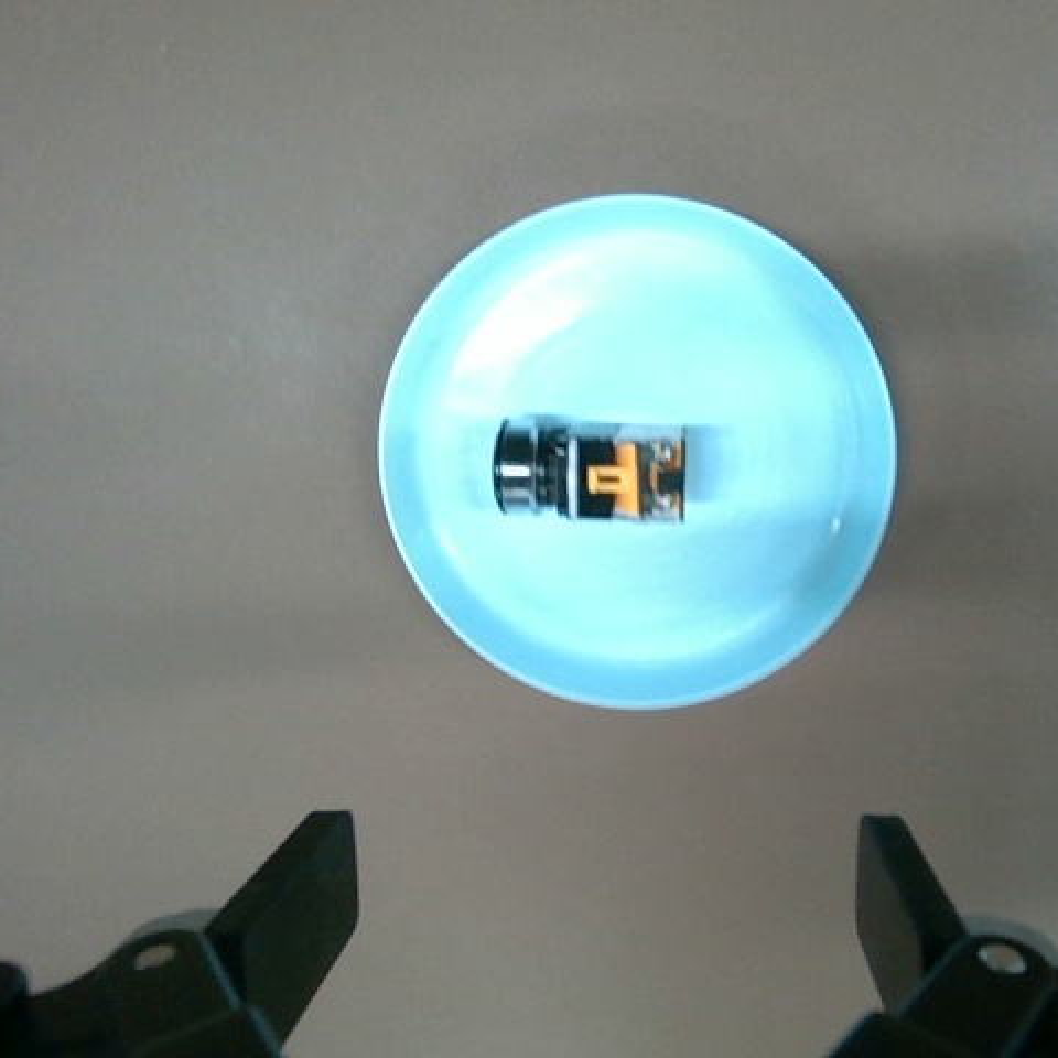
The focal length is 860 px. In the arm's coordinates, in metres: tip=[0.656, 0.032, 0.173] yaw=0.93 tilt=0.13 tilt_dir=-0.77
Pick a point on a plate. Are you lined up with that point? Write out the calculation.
Plate: at (774, 607)
Spot straight below the gripper: (640, 600)
Error right in the picture: about 0.052 m
Error up in the picture: about -0.003 m
Picture right, in the arm's axes = (cos(yaw), sin(yaw)) = (cos(0.93), sin(0.93)) = (0.598, 0.802)
Picture up, in the arm's axes = (-sin(yaw), cos(yaw)) = (-0.802, 0.598)
Move = error right * picture right + error up * picture up = 0.052 * (0.598, 0.802) + (-0.003) * (-0.802, 0.598) = (0.034, 0.040) m
New position = tip + move = (0.656, 0.032) + (0.034, 0.040) = (0.690, 0.072) m
Length of the move = sqrt(0.034^2 + 0.040^2) = 0.052 m
Lined up (within 0.02 m)? 0.052 >= 0.02, so no
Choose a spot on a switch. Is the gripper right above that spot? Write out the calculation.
Switch: at (589, 474)
Spot straight below the gripper: (640, 600)
Error right in the picture: about -0.014 m
Error up in the picture: about 0.054 m
Picture right, in the arm's axes = (cos(yaw), sin(yaw)) = (cos(0.93), sin(0.93)) = (0.598, 0.802)
Picture up, in the arm's axes = (-sin(yaw), cos(yaw)) = (-0.802, 0.598)
Move = error right * picture right + error up * picture up = -0.014 * (0.598, 0.802) + 0.054 * (-0.802, 0.598) = (-0.052, 0.021) m
New position = tip + move = (0.656, 0.032) + (-0.052, 0.021) = (0.604, 0.053) m
Length of the move = sqrt((-0.052)^2 + 0.021^2) = 0.056 m
Lined up (within 0.02 m)? 0.056 >= 0.02, so no
